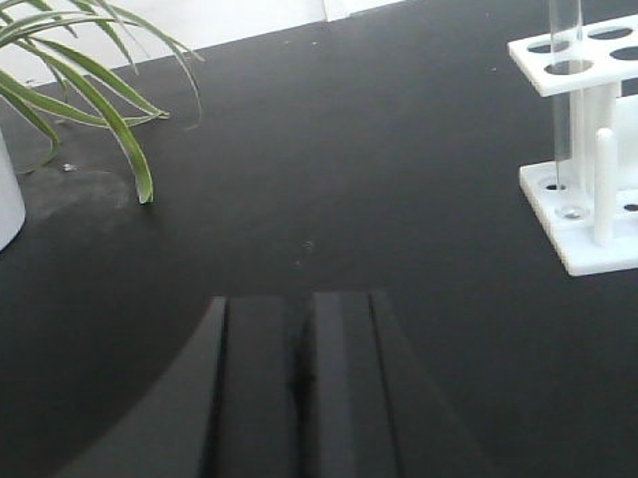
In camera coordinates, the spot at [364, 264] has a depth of 15.8 inches.
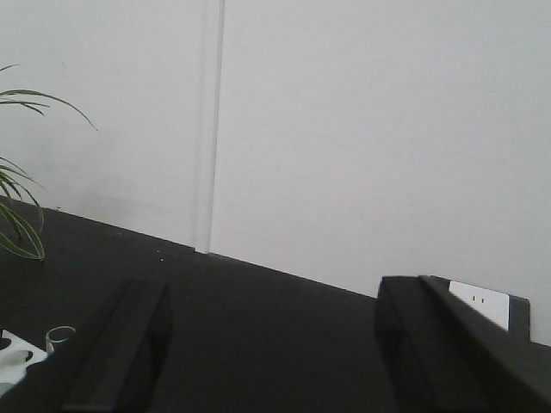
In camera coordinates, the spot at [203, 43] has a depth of 31.0 inches.
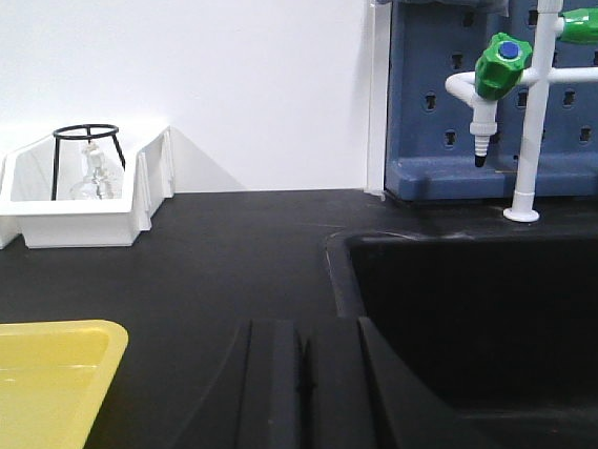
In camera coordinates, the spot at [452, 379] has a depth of 28.9 inches.
